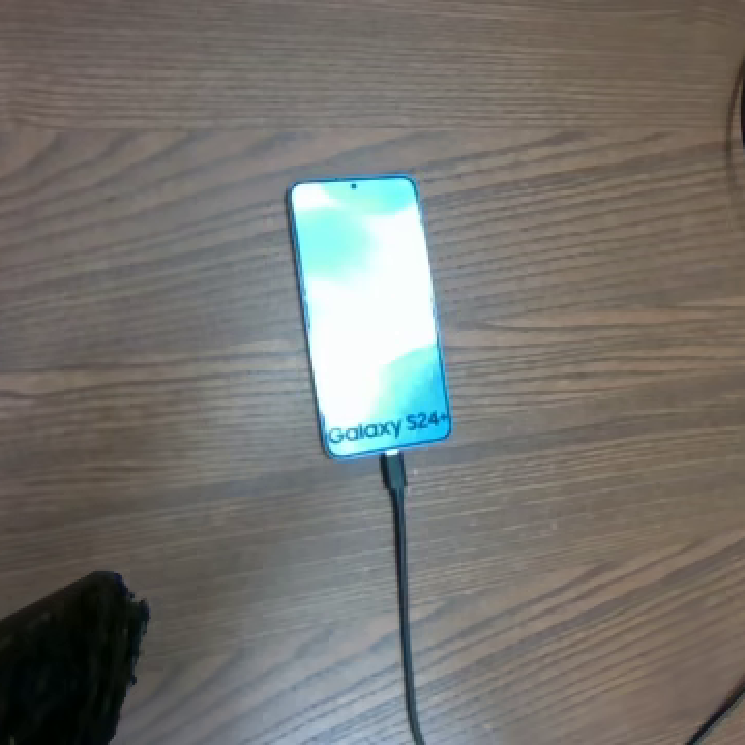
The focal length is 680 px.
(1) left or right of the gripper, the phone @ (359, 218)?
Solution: Left.
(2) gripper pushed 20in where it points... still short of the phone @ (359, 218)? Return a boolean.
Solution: False
